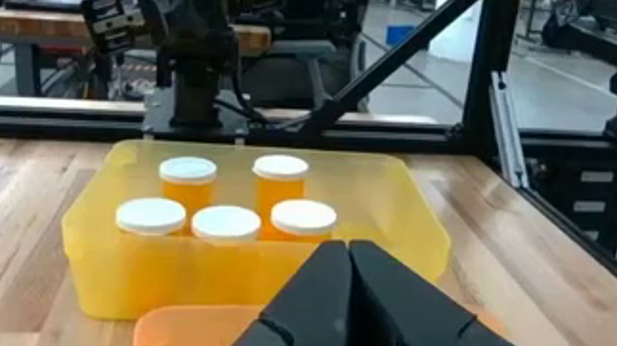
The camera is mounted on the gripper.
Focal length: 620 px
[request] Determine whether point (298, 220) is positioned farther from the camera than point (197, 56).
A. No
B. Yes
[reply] A. No
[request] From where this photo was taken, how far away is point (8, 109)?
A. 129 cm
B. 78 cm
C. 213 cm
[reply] B. 78 cm
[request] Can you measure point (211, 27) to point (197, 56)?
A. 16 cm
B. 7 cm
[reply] A. 16 cm
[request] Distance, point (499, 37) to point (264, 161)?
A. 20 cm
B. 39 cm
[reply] B. 39 cm
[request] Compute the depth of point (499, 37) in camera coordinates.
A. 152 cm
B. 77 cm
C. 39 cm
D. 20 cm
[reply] B. 77 cm
